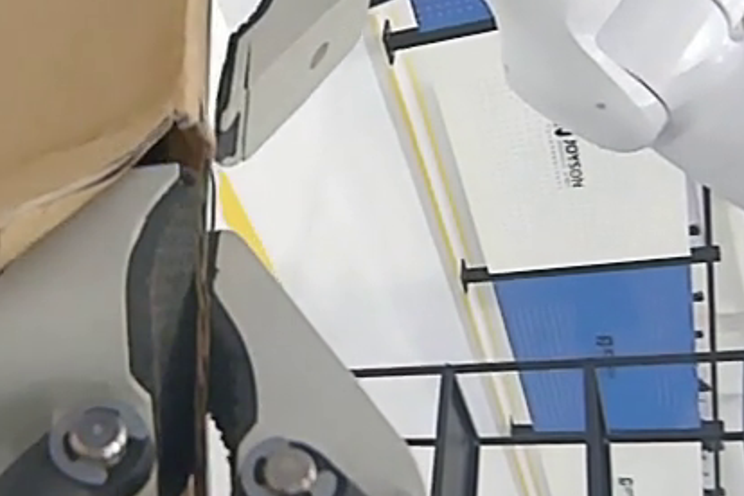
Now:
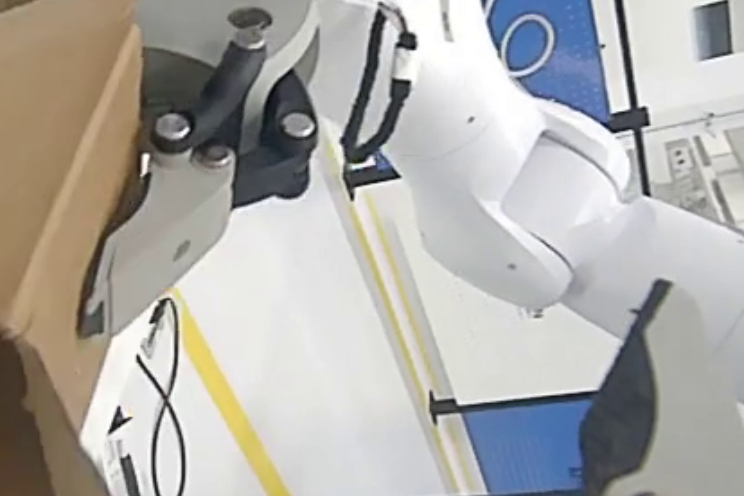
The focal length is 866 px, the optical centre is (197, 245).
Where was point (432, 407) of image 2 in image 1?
[463, 275]
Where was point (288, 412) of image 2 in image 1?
[318, 276]
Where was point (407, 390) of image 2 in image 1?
[439, 258]
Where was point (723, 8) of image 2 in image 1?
out of view
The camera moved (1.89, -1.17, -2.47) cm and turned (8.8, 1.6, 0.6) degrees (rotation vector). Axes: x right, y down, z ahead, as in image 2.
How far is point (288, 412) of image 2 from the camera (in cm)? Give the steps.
Match in image 1: (318, 276)
Lens distortion: small
With the camera's turn undone = (318, 276) rotated by (-8.8, -1.6, -0.6) degrees = (296, 409)
Parallax in x = 296 − 288 = 8 px, too small to triangulate
Depth ≈ 261.2 cm
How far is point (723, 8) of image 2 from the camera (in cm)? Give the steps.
Match in image 1: out of view, so can't triangulate
Depth ≈ 551.3 cm
